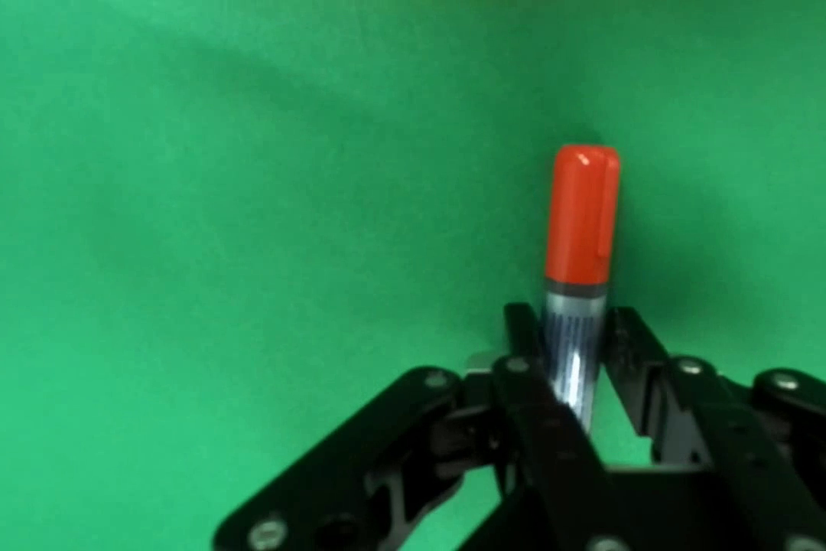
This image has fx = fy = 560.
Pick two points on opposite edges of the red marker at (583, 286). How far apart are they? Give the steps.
Physical span ≈ 1.7 cm
Opposite edges: (546, 283), (606, 289)
Span in pixels = √((606 - 546)² + (289 - 283)²) = 60 px
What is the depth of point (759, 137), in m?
0.159
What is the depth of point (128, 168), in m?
0.153
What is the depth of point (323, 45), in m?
0.146
